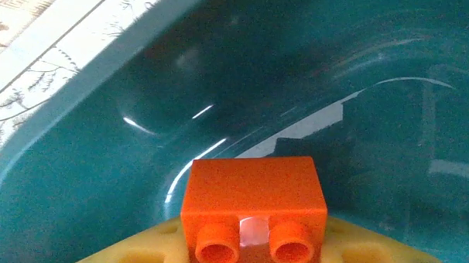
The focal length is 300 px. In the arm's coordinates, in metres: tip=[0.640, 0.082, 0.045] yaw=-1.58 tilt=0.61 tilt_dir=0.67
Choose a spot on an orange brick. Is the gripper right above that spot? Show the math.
Orange brick: at (254, 197)
Spot straight below the gripper: (253, 230)
Gap right in the image ≈ 0.008 m
Gap up in the image ≈ 0.015 m
Image right, in the arm's axes = (cos(yaw), sin(yaw)) = (cos(-1.58), sin(-1.58)) = (-0.009, -1.000)
Image up, in the arm's axes = (-sin(yaw), cos(yaw)) = (1.000, -0.009)
Move = gap right * image right + gap up * image up = 0.008 * (-0.009, -1.000) + 0.015 * (1.000, -0.009) = (0.015, -0.008) m
New position = tip + move = (0.640, 0.082) + (0.015, -0.008) = (0.655, 0.074) m
Distance to move = sqrt(0.015^2 + (-0.008)^2) = 0.017 m
Lined up (within 0.02 m)? 0.017 < 0.02, so yes
